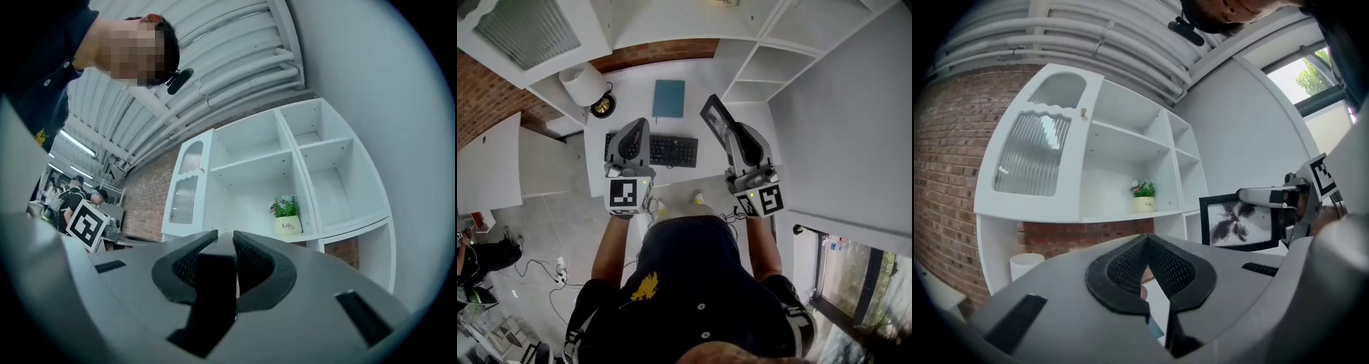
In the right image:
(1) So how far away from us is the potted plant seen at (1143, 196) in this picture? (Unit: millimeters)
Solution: Around 549 millimeters
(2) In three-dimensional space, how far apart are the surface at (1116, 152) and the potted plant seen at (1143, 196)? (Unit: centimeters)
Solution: Around 26.3 centimeters
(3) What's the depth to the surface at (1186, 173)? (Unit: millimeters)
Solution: Around 759 millimeters
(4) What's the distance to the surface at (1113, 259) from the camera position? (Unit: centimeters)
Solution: Around 6.2 centimeters
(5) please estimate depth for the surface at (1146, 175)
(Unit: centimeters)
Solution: Around 68.3 centimeters
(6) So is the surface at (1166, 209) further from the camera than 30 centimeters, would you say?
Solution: Yes
